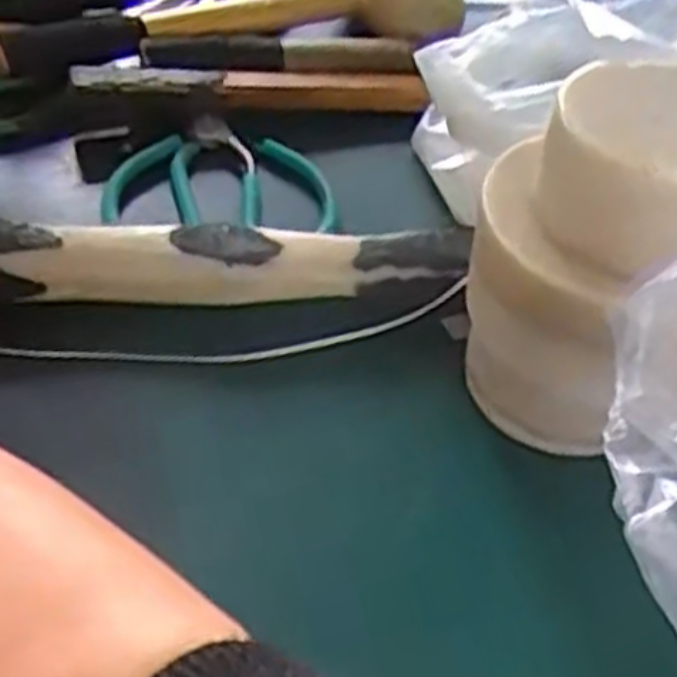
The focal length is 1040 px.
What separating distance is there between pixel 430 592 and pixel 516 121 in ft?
0.766

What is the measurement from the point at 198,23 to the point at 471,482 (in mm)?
316

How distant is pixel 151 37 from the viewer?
23.64 inches

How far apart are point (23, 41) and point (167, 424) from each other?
28.1cm

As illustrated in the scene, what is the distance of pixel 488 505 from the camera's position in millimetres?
478

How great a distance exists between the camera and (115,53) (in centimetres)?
60.7

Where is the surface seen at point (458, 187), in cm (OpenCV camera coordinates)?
(6.5, -8.2, 57.5)

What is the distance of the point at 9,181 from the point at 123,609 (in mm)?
421

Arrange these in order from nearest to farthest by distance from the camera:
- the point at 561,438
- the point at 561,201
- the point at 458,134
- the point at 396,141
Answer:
1. the point at 561,201
2. the point at 561,438
3. the point at 458,134
4. the point at 396,141

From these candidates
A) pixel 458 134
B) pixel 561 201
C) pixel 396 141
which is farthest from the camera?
pixel 396 141

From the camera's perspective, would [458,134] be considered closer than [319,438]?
No

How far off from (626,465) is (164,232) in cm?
24.8

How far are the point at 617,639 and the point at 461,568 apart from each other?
0.246ft

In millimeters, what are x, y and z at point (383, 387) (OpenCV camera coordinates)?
(21, 23, 494)

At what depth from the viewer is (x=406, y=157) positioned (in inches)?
24.40

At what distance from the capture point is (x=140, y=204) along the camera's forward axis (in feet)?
1.828

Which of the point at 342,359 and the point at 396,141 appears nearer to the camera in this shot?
the point at 342,359

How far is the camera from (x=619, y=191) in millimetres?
379

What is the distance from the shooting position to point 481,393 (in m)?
0.478

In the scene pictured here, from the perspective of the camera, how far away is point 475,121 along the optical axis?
0.532 m

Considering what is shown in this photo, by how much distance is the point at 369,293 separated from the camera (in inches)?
20.09

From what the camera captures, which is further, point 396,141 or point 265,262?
point 396,141

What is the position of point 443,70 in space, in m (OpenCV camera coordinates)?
(0.053, -0.136, 0.539)
